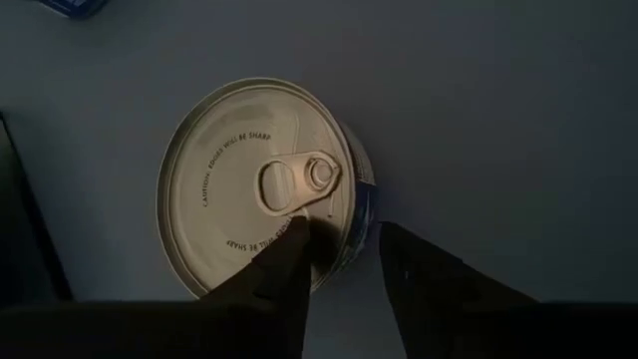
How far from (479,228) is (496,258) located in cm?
1.2

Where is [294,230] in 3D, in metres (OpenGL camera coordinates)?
(-0.008, -0.014, -0.096)

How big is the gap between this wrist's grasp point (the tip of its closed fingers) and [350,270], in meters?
0.030

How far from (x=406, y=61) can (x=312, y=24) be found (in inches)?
1.96

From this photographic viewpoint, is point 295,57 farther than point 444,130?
Yes

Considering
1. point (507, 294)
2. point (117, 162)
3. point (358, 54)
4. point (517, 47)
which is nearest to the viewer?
point (507, 294)

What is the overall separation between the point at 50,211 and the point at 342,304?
21.4 centimetres

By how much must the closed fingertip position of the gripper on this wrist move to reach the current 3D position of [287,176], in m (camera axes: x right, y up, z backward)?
(-0.022, 0.021, -0.004)

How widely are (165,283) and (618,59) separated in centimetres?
21.5

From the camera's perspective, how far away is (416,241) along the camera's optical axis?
8.9 cm

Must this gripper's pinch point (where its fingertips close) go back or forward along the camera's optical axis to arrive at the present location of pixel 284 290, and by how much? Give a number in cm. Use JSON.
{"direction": "back", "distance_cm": 4.6}

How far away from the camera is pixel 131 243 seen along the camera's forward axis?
185mm

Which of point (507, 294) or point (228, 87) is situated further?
point (228, 87)

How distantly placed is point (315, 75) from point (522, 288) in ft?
0.386

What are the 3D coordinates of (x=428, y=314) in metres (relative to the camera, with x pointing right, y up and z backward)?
(0.024, -0.030, -0.072)

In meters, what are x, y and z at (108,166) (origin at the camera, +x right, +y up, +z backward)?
(-0.132, 0.010, -0.199)

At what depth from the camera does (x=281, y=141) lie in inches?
4.56

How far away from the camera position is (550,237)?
107mm

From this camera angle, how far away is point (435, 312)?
68 mm

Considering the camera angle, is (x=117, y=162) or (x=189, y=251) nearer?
(x=189, y=251)

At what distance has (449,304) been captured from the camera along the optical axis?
63 mm

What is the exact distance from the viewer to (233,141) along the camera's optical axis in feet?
0.408

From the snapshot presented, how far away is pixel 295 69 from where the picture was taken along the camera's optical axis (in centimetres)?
15.2

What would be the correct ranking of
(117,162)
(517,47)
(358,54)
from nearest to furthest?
1. (517,47)
2. (358,54)
3. (117,162)

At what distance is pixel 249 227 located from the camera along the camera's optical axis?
0.119 m

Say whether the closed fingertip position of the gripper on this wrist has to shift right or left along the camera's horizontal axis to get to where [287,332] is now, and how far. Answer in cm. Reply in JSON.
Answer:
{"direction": "left", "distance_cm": 1.7}

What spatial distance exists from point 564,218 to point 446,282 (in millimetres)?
69
